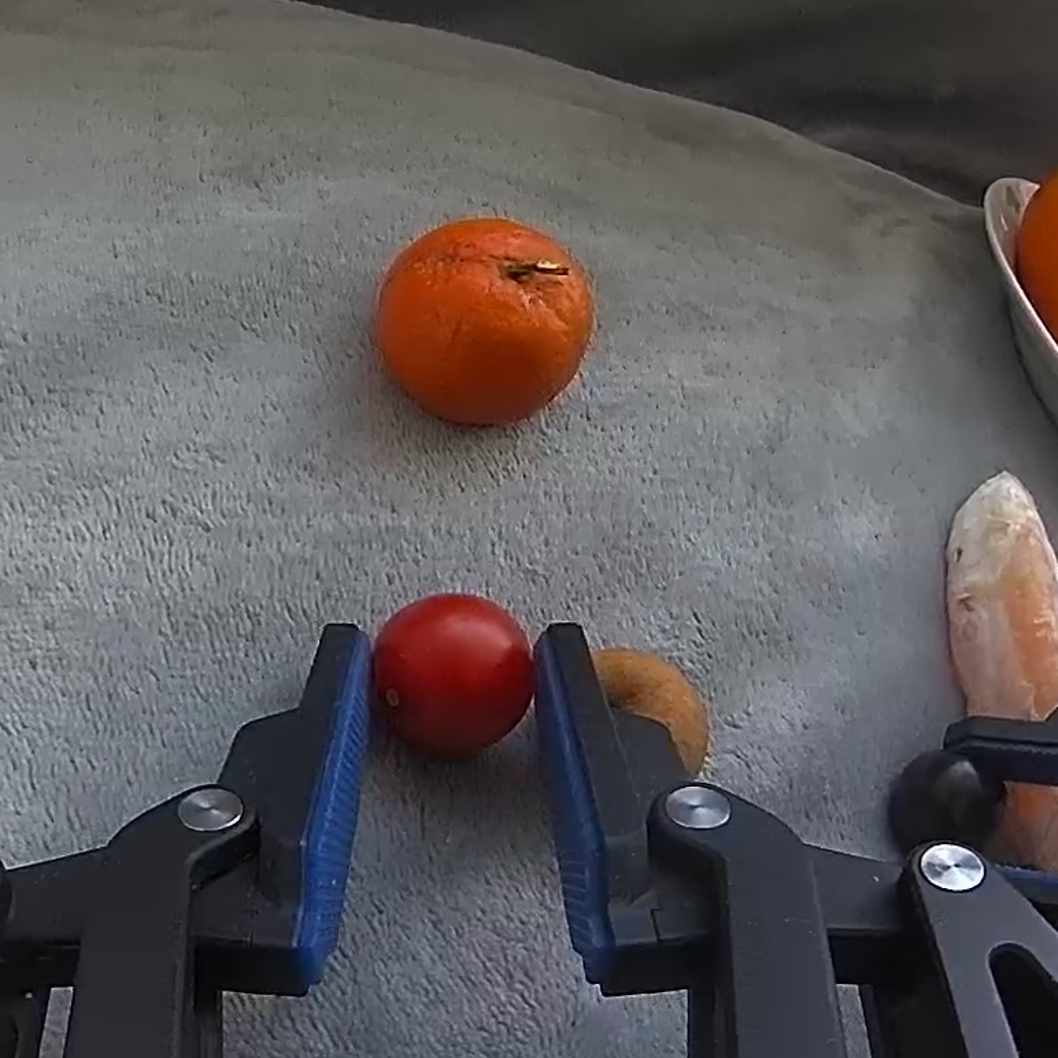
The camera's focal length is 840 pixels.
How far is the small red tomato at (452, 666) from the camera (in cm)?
12.9
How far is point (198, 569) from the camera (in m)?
0.130
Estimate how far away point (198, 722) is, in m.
0.116
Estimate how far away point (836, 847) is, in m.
0.132
